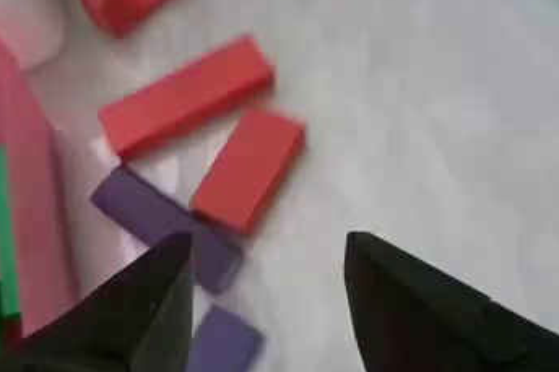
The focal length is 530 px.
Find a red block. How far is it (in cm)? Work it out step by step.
Position in the image: (156, 114)
Endpoints: (107, 139), (264, 58)
Span in the image = √((264 − 107)² + (139 − 58)²) = 177 px
Real span ≈ 9.0 cm
Distance = focal length × real span ÷ span in the image = 530 × 9.0 ÷ 177 = 26.9 cm
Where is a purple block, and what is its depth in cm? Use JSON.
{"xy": [130, 202], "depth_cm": 25.0}
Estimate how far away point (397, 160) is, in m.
0.249
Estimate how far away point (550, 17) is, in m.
0.265
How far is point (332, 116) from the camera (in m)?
0.265
